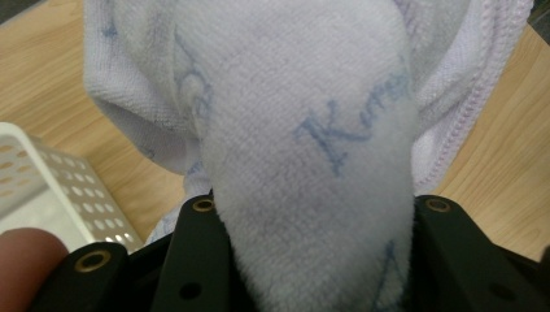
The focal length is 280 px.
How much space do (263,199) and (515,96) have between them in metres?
0.348

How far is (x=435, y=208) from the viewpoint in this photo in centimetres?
7.6

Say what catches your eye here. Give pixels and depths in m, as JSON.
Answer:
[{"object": "towel", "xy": [305, 150], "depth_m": 0.061}, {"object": "basket", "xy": [65, 195], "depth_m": 0.171}]

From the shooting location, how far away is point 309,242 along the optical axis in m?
0.061

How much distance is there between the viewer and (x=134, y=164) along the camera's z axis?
0.256 metres

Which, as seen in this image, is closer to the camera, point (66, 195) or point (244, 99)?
point (244, 99)

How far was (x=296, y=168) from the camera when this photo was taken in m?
0.061

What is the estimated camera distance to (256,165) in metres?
0.064

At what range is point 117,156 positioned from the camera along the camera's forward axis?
256mm

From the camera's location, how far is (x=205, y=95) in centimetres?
6.9

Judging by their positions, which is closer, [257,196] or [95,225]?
[257,196]

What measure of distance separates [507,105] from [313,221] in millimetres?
333

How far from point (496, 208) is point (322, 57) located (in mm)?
300

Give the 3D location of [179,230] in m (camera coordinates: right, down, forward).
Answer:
(-0.024, 0.019, 0.070)

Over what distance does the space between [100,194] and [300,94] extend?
0.746 ft

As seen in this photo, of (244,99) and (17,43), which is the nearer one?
(244,99)

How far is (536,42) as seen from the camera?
0.303 metres

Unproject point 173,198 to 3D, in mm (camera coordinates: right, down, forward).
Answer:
(-92, 38, 254)
